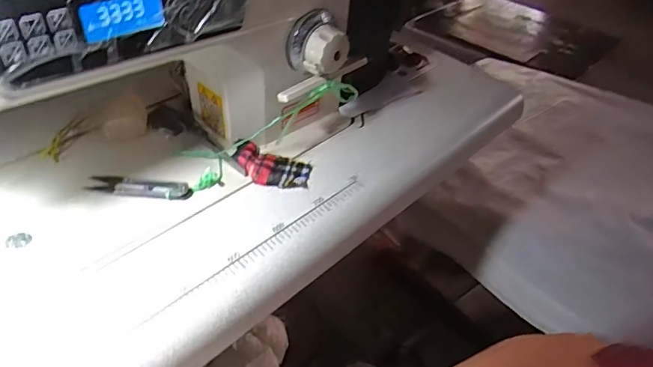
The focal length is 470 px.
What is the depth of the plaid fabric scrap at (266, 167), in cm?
47.5
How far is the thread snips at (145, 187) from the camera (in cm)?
44.5
